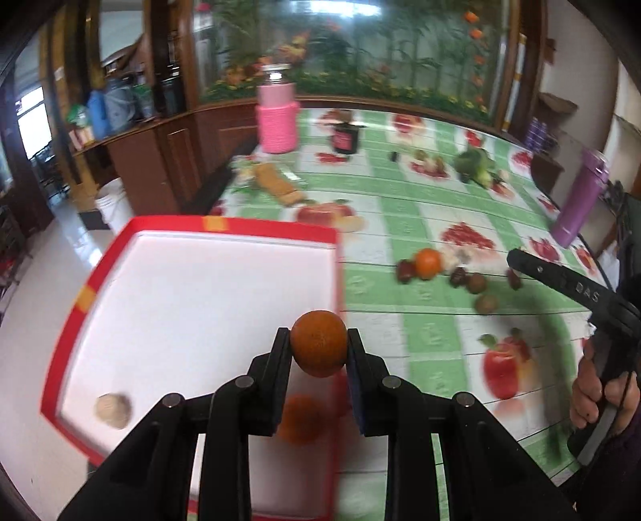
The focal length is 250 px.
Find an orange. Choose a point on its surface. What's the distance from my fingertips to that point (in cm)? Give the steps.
Where the fingertips would meet: at (317, 335), depth ≈ 13.1 cm
Orange: at (319, 344), depth ≈ 9.9 cm
Ahead = object depth - fingertip depth = 9.9 - 13.1 = -3.2 cm
Right of the fingertips ≈ 0.1 cm
Down from the fingertips ≈ -0.5 cm
Total distance = √(ahead² + right² + down²) = √((-3.2)² + 0.1² + (-0.5)²) = 3.2 cm
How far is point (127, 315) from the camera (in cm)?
18.6
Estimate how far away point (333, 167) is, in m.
0.408
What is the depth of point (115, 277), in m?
0.212
